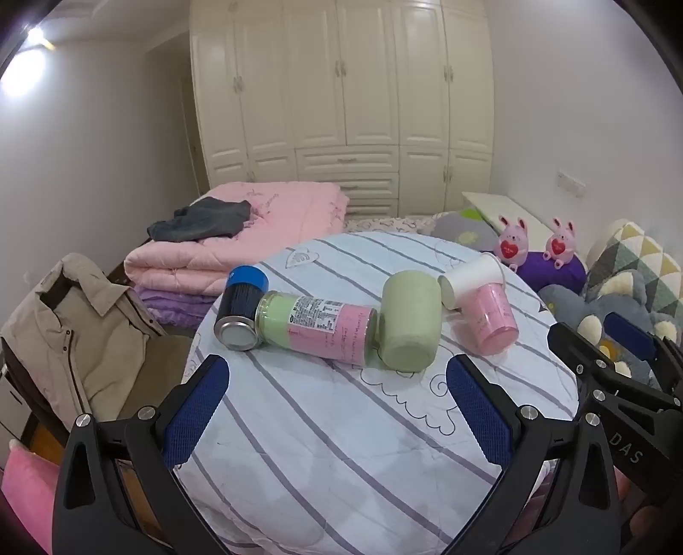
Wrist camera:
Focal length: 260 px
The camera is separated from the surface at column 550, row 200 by 111 cm.
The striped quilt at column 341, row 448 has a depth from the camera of 21 cm.
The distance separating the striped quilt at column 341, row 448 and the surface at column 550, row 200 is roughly 166 cm.
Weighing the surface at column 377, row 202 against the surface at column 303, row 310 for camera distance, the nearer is the surface at column 303, row 310.
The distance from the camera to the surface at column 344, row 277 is 44 cm.
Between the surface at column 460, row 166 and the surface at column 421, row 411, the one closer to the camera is the surface at column 421, row 411.
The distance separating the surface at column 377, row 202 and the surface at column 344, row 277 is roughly 176 cm.
